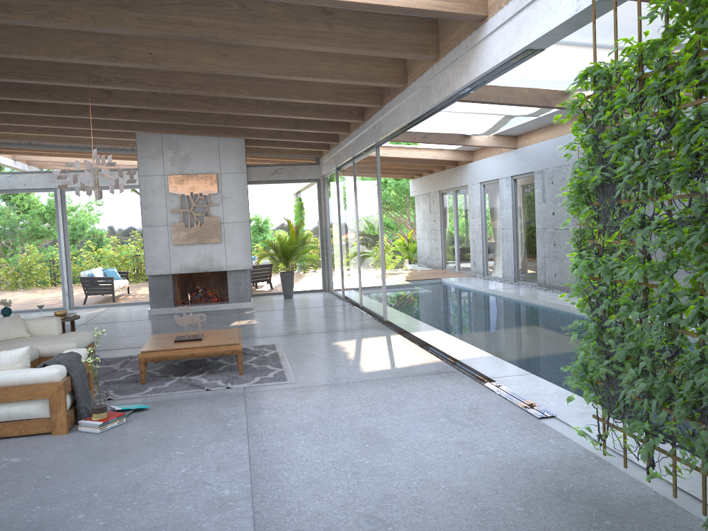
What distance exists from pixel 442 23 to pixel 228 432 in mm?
4223

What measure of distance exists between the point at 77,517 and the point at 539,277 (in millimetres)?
11298

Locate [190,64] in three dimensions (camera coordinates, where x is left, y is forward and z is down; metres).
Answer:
(1.79, 6.72, -2.20)

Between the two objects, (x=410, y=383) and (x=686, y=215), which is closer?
(x=686, y=215)

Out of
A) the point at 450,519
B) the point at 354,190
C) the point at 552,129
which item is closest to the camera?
the point at 450,519

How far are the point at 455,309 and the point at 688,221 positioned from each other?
8.20m

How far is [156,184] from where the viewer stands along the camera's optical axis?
38.7 feet

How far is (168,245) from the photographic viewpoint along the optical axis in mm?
11883

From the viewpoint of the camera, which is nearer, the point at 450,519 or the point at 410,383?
the point at 450,519

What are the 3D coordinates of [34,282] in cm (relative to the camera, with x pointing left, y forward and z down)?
(700, 1345, 37)

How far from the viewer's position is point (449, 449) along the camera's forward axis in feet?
13.4

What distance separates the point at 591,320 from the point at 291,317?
289 inches

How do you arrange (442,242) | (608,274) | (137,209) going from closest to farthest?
(608,274) → (137,209) → (442,242)

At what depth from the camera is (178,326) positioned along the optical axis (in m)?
10.2

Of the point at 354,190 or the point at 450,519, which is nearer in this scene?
the point at 450,519

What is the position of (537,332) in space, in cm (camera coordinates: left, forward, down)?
(-251, 839, 92)

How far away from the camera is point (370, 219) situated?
10.2 meters

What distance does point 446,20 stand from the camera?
5790 millimetres

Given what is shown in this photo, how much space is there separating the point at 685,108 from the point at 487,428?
2543 millimetres

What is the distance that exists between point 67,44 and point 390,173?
1502 cm

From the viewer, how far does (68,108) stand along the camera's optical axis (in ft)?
32.0

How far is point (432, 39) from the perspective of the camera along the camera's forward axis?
603 cm

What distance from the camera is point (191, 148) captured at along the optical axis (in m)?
11.9
